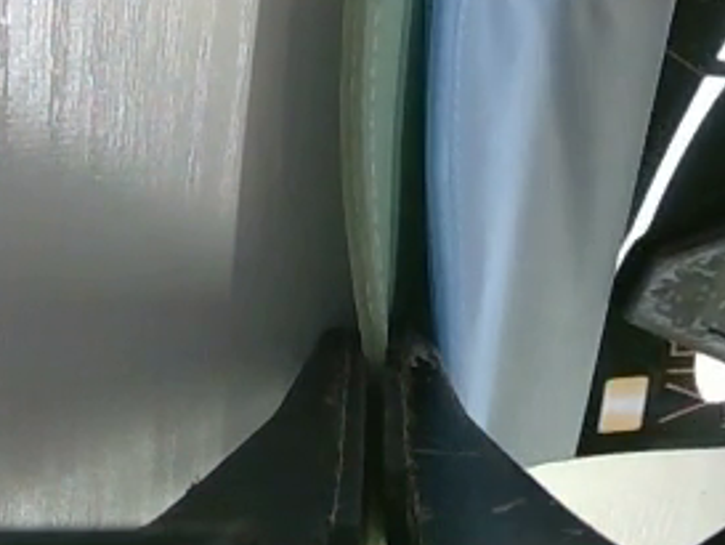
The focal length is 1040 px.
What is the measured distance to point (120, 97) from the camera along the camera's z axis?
0.111 m

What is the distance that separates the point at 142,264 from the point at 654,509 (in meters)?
0.180

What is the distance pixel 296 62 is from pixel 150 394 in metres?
0.045

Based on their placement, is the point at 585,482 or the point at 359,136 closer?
the point at 359,136

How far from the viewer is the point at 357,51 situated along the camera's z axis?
124 millimetres

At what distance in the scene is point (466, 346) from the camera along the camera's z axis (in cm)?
15.2

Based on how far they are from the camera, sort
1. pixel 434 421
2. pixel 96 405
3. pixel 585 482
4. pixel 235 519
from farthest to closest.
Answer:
pixel 585 482 → pixel 96 405 → pixel 434 421 → pixel 235 519

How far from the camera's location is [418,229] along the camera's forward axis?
0.472 feet

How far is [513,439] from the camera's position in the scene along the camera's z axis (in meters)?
0.172

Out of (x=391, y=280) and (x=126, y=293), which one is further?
(x=391, y=280)

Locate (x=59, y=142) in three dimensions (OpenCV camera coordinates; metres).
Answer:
(-0.032, -0.014, 0.108)

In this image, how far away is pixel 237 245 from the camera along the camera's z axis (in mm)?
131

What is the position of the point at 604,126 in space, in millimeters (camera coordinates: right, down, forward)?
(38, -23, 160)

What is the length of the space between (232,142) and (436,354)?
41 millimetres

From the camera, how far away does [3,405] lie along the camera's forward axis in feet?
0.383

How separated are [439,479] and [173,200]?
4.9 cm

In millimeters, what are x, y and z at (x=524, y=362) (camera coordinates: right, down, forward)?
(26, 14, 165)

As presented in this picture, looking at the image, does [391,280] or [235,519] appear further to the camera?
[391,280]

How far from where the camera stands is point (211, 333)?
13.4 centimetres

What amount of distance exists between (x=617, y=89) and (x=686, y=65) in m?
0.018

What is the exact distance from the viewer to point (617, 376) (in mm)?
187

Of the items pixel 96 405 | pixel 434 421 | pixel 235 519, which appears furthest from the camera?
pixel 96 405
